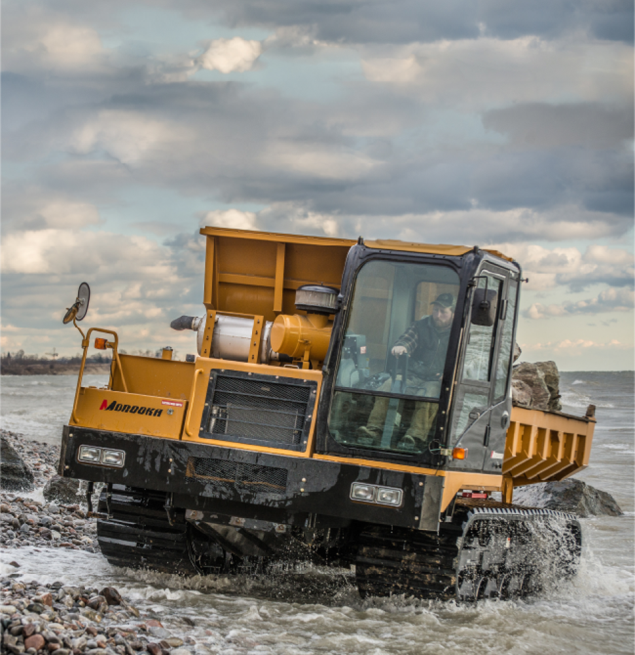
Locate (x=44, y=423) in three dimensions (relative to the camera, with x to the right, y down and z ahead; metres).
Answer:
(-9.58, 3.36, 56.37)

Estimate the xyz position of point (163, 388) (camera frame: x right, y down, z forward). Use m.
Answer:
(-1.36, 0.54, 14.22)

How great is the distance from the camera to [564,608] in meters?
15.2

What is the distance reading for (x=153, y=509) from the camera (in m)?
13.4

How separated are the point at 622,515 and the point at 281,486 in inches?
638

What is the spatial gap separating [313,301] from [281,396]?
959mm

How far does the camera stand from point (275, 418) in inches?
492

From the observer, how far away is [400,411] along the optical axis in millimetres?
12055

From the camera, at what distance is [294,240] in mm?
14555

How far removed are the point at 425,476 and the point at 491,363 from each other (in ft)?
5.77

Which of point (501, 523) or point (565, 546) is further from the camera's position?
point (565, 546)

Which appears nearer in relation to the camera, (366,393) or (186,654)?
(186,654)

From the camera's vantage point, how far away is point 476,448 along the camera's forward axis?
1264cm

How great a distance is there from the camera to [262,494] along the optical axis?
11898 millimetres

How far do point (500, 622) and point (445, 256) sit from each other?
122 inches

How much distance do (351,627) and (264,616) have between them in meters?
0.68

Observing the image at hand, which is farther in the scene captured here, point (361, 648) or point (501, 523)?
point (501, 523)

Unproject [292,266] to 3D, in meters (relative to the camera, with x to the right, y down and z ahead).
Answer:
(-0.23, -0.56, 14.83)

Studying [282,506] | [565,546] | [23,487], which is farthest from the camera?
[23,487]

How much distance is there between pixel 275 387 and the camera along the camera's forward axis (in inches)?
496

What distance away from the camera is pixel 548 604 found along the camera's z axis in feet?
50.6

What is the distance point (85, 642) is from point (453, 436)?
12.7ft

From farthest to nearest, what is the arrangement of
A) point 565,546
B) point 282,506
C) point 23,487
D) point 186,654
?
point 23,487, point 565,546, point 282,506, point 186,654
